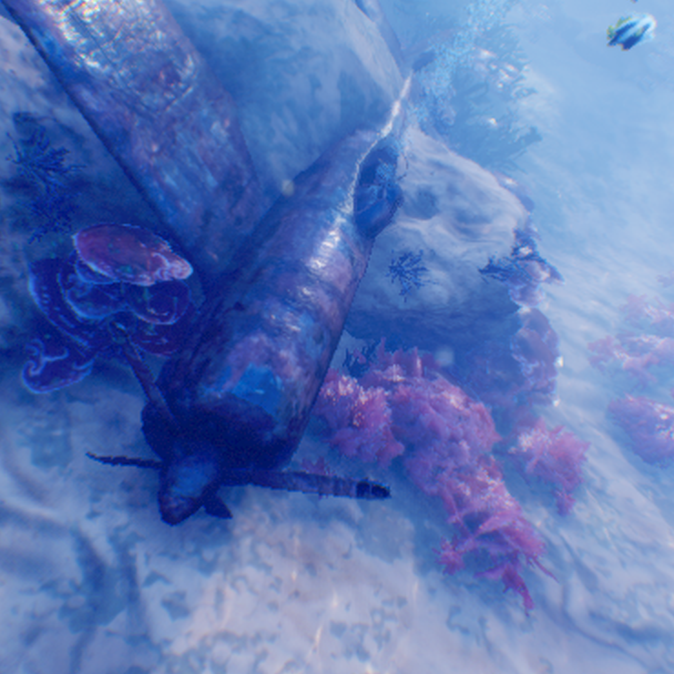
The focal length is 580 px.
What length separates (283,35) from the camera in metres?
8.10

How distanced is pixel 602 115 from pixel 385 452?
16919 millimetres

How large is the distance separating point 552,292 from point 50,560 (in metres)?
11.8

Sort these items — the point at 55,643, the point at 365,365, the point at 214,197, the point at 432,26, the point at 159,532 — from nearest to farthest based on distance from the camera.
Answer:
the point at 55,643 < the point at 159,532 < the point at 214,197 < the point at 365,365 < the point at 432,26

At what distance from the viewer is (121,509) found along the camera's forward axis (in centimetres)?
565

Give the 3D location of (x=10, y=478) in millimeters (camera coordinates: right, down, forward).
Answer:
(-2795, 1160, 5301)

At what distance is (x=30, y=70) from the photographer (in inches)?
243

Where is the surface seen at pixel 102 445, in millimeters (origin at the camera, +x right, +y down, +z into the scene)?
(-2244, 991, 5879)

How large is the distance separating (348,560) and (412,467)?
148 cm

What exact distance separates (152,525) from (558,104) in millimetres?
18276

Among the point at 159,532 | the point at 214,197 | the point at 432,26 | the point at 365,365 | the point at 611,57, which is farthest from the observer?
the point at 611,57

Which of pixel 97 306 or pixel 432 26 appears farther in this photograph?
pixel 432 26

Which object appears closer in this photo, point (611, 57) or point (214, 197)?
point (214, 197)

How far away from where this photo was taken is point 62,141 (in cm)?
613

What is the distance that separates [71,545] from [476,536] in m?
4.17

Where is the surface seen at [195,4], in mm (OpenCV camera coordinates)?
(-2036, -4810, 7892)

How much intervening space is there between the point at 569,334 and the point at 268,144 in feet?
26.6

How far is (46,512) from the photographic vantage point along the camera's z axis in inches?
209

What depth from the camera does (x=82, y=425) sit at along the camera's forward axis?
587cm

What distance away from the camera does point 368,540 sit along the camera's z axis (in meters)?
6.64

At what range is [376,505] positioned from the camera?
6.97 meters

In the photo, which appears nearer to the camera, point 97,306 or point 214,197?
point 97,306

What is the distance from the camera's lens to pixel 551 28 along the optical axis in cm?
2181
